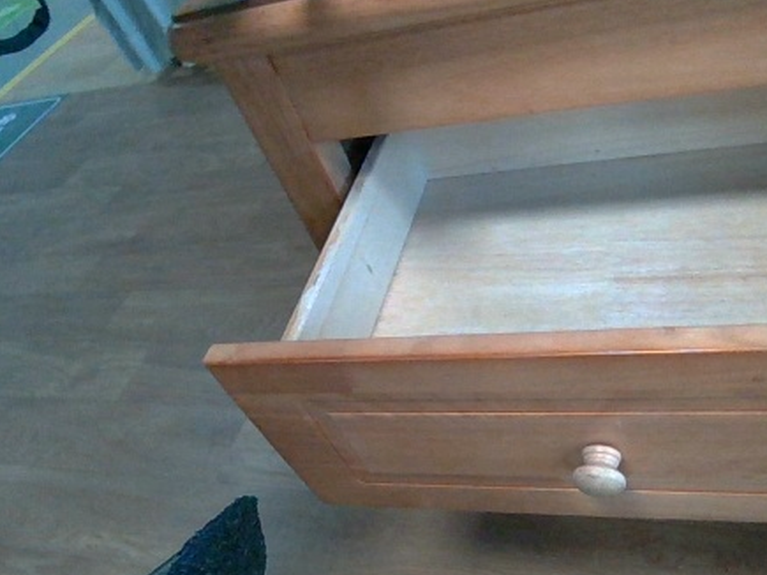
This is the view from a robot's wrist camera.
Before I do anything, I need to know how wide the round knob located at (596, 478) is. Reply in plain English.
Just about 0.8 in.
Ranking the round knob located at (596, 478) and the drawer located at (746, 291) by distance from the camera, which comes out farther? Reply in plain English.
The drawer, by depth.
